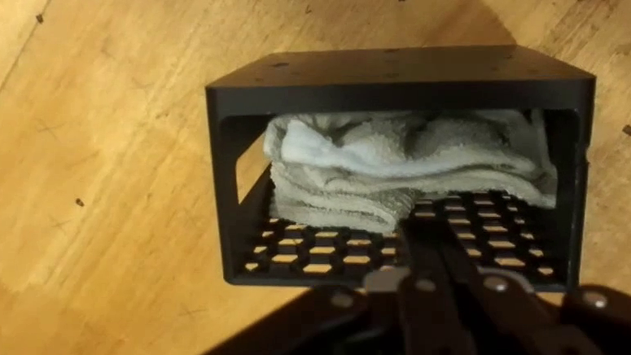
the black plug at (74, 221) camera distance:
no black plug visible
the black open-topped box at (400, 98) distance from lens:
20.2 centimetres
Euclidean the light grey cloth at (347, 195)–the spot at (613, 183):
17.7 centimetres
